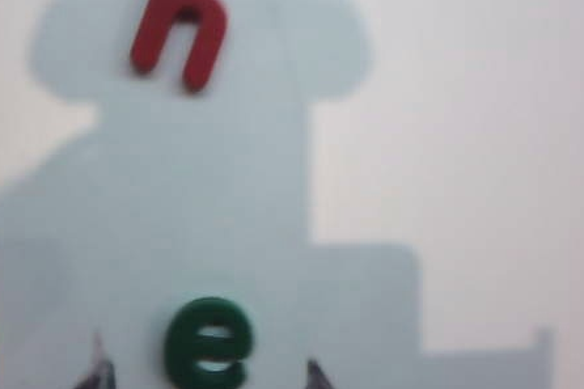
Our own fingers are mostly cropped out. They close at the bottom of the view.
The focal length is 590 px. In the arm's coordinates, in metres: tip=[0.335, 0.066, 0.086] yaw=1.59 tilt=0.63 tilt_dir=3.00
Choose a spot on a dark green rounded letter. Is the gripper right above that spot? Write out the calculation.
Dark green rounded letter: pixel (190, 347)
Where the gripper would land: (205, 306)
Offset right in the image ≈ -0.003 m
Offset up in the image ≈ -0.010 m
Image right, in the arm's axes = (cos(yaw), sin(yaw)) = (cos(1.59), sin(1.59)) = (-0.019, 1.000)
Image up, in the arm's axes = (-sin(yaw), cos(yaw)) = (-1.000, -0.019)
Move = offset right × image right + offset up × image up = -0.003 × (-0.019, 1.000) + (-0.010) × (-1.000, -0.019) = (0.010, -0.003) m
Target = tip + move = (0.335, 0.066) + (0.010, -0.003) = (0.345, 0.063) m
Distance to move = √(0.010² + (-0.003)²) = 0.010 m
Lined up (within 0.02 m)? 0.010 < 0.02, so yes
